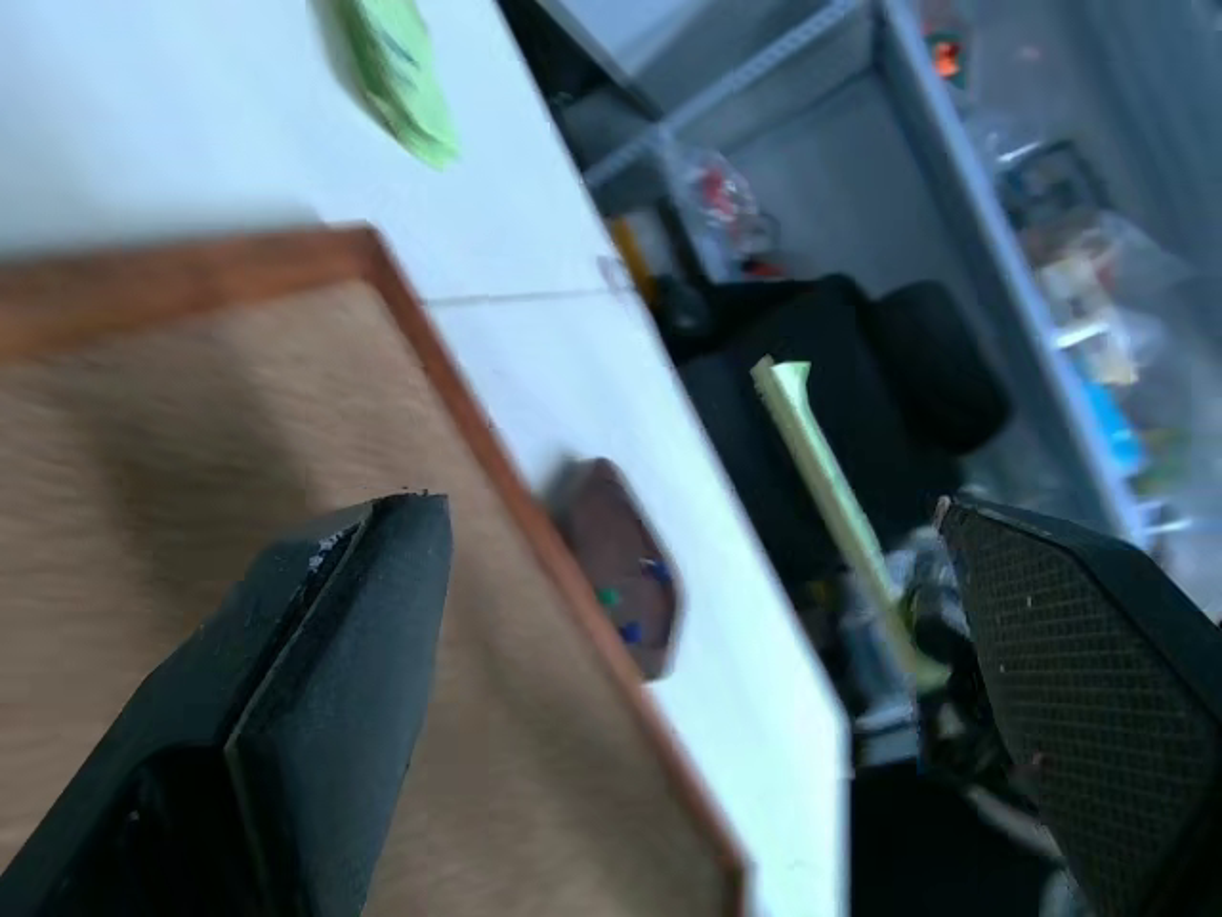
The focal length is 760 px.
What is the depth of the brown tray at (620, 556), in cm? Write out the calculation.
Actual size ≈ 9.9 cm
Opposite edges: (567, 460), (673, 650)
Size in pixels = √((673 - 567)² + (650 - 460)²) = 218 px
Depth = focal length × actual size / size in pixels = 760 × 9.9 / 218 = 34.5 cm
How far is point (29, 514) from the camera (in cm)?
12.6
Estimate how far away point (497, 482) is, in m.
0.266
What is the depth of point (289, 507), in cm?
17.7
